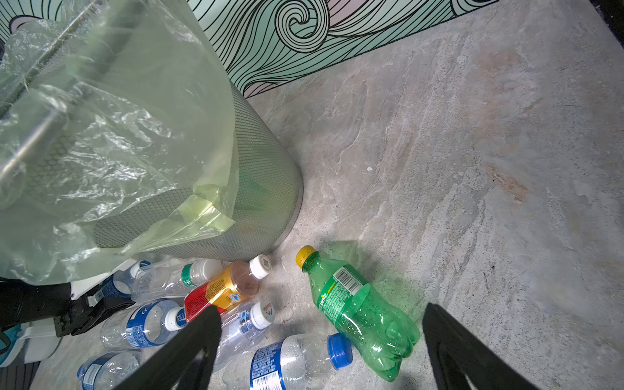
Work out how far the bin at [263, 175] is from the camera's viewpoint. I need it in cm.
around 28.1 centimeters
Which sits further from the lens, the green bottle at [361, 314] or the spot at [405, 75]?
the spot at [405, 75]
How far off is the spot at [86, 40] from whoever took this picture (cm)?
around 12.2 centimeters
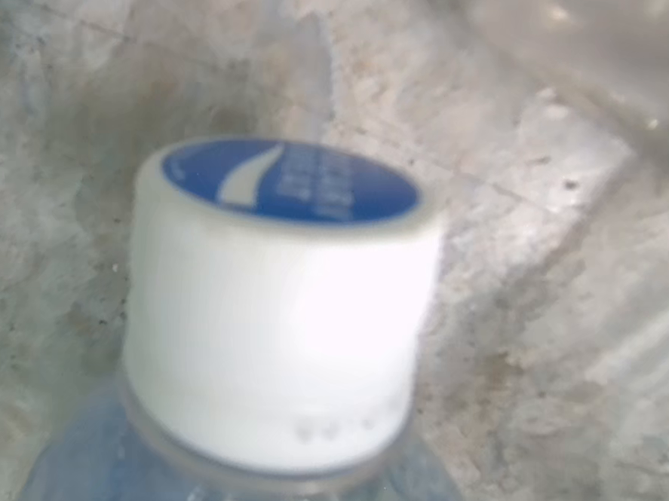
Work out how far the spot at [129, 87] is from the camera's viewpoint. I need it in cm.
around 7.3 centimeters
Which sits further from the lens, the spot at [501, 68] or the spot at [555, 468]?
the spot at [555, 468]
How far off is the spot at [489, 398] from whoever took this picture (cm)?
around 9.8 centimeters
